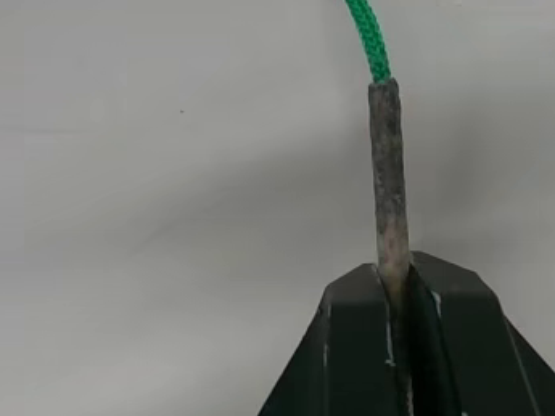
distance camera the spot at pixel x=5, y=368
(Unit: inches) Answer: From the lens, the spot at pixel x=5, y=368 is about 4.5in away.
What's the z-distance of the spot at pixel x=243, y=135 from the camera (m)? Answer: From the viewpoint of this photo, the spot at pixel x=243, y=135 is 0.115m away.
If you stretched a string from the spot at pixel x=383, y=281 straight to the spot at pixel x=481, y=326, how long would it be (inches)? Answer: The distance of the spot at pixel x=383, y=281 from the spot at pixel x=481, y=326 is about 0.9in.
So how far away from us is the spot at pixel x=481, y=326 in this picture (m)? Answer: From the lens, the spot at pixel x=481, y=326 is about 0.069m away.
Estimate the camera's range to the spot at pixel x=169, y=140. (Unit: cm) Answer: The distance from the camera to the spot at pixel x=169, y=140 is 11.6cm.
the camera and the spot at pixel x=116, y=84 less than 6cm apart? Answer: no
